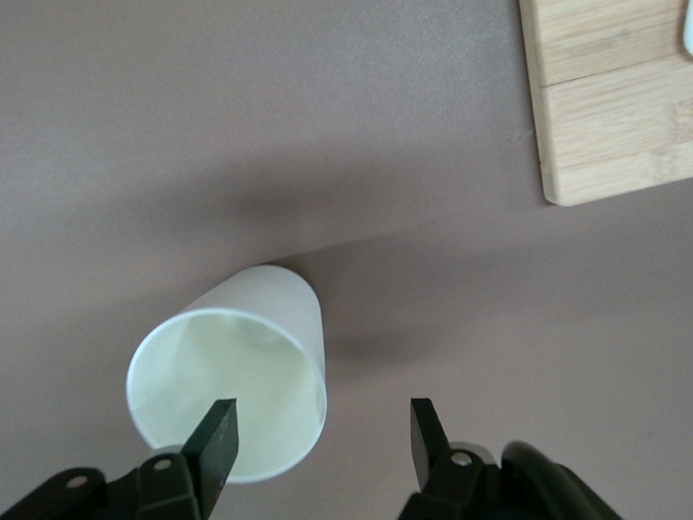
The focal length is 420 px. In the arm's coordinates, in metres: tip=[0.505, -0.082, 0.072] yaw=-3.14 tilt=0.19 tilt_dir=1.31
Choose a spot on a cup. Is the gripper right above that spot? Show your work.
Cup: pixel (246, 341)
Where the gripper would land: (321, 411)
Gap right in the picture ≈ -0.048 m
Gap up in the picture ≈ -0.004 m
Picture right, in the arm's axes = (cos(yaw), sin(yaw)) = (cos(-3.14), sin(-3.14)) = (-1.000, -0.002)
Picture up, in the arm's axes = (-sin(yaw), cos(yaw)) = (0.002, -1.000)
Move = gap right · picture right + gap up · picture up = -0.048 · (-1.000, -0.002) + (-0.004) · (0.002, -1.000) = (0.048, 0.004) m
New position = tip + move = (0.505, -0.082) + (0.048, 0.004) = (0.553, -0.078) m
Distance to move = √(0.048² + 0.004²) = 0.048 m
Lined up (within 0.02 m)? 0.048 ≥ 0.02, so no
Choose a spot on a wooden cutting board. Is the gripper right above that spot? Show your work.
Wooden cutting board: pixel (610, 64)
Where the gripper would land: (321, 411)
Gap right in the picture ≈ 0.121 m
Gap up in the picture ≈ 0.132 m
Picture right, in the arm's axes = (cos(yaw), sin(yaw)) = (cos(-3.14), sin(-3.14)) = (-1.000, -0.002)
Picture up, in the arm's axes = (-sin(yaw), cos(yaw)) = (0.002, -1.000)
Move = gap right · picture right + gap up · picture up = 0.121 · (-1.000, -0.002) + 0.132 · (0.002, -1.000) = (-0.121, -0.132) m
New position = tip + move = (0.505, -0.082) + (-0.121, -0.132) = (0.384, -0.214) m
Distance to move = √((-0.121)² + (-0.132)²) = 0.179 m
Lined up (within 0.02 m)? 0.179 ≥ 0.02, so no
